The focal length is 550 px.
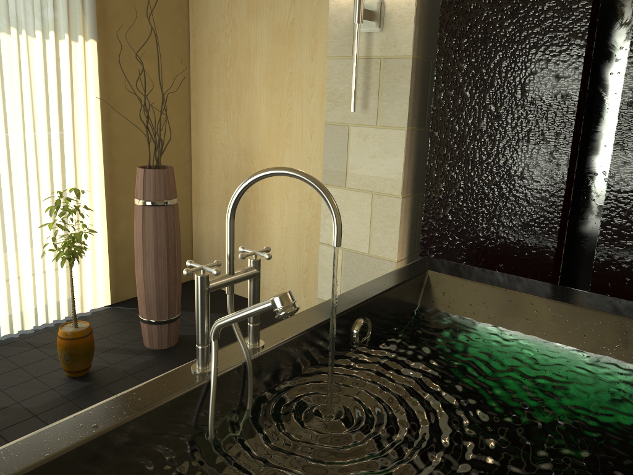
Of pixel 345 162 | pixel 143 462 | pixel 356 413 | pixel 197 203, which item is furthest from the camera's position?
pixel 197 203

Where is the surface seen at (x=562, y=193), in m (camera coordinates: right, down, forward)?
(0.95, -0.14, 2.12)

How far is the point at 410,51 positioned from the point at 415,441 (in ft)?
5.64

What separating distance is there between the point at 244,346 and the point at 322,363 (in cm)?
34

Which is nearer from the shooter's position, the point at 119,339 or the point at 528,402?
the point at 528,402

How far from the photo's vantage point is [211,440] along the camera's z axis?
117 cm

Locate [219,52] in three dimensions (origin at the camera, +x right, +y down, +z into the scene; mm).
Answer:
(-627, -1139, 3530)

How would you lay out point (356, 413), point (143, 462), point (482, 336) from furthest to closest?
point (482, 336) → point (356, 413) → point (143, 462)

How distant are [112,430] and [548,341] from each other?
1323 mm

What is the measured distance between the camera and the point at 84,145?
3193 mm

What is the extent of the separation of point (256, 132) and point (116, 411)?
257 cm

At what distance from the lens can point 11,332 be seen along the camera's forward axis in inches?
119

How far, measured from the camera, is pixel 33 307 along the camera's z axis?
3.11 meters

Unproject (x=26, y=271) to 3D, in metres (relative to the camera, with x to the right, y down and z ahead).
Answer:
(-1.60, 0.23, 3.02)

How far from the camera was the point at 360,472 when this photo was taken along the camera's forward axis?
3.58 ft

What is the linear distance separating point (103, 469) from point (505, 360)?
1108mm

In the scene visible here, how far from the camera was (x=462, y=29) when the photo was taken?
7.37 feet

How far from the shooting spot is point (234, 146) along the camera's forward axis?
11.8 ft

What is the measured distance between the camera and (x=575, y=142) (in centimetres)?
209

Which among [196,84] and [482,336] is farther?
[196,84]

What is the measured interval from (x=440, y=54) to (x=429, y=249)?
2.80 feet

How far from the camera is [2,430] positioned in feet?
7.26
